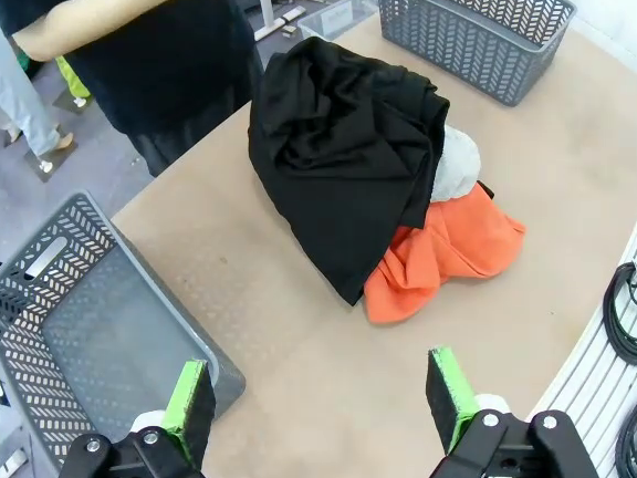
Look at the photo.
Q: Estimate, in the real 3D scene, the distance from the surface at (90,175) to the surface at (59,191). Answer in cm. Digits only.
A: 20.7
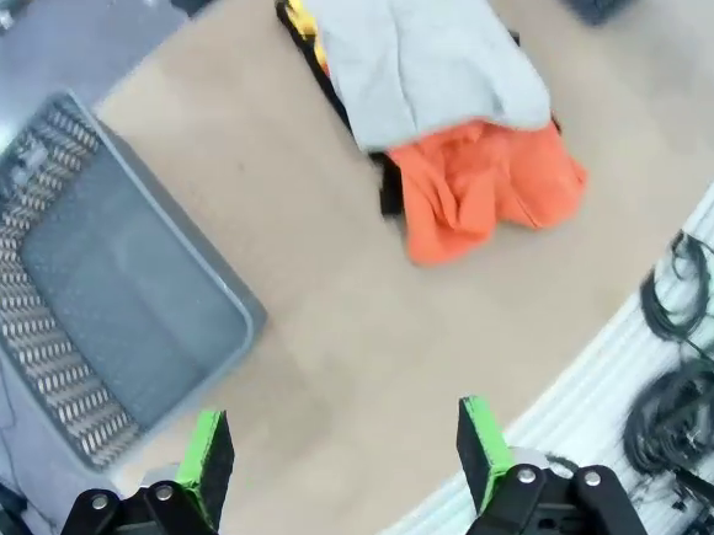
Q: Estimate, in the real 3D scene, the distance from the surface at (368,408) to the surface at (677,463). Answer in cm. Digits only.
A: 57.8
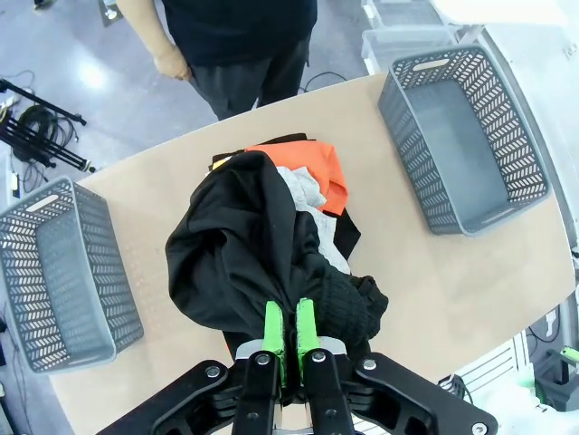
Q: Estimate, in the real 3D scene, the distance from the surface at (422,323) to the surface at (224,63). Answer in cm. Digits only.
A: 66.7
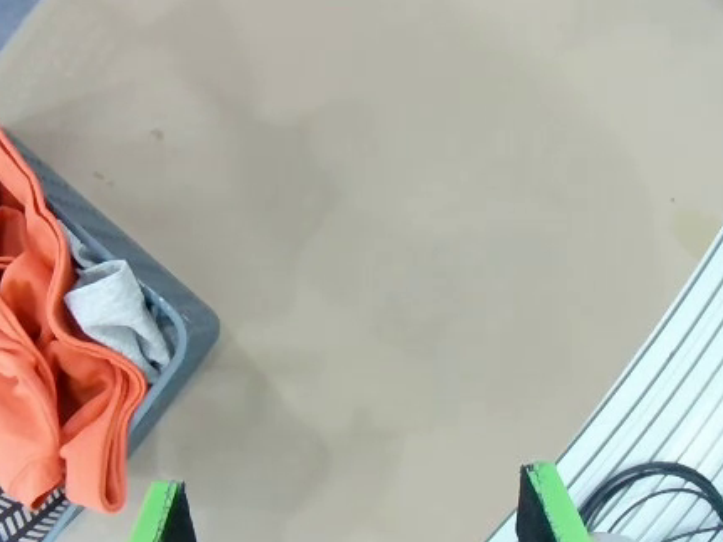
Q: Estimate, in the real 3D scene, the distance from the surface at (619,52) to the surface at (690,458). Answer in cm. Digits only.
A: 44.3
